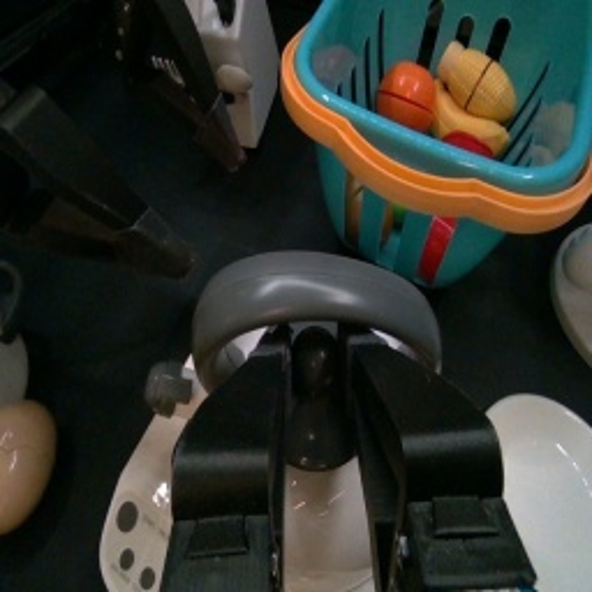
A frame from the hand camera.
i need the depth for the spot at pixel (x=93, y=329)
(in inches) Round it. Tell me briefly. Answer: Depth: 12 inches.
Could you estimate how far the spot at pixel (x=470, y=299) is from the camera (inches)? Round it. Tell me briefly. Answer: Somewhere near 12 inches.
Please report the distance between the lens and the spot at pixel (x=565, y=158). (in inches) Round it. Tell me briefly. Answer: Around 7 inches.
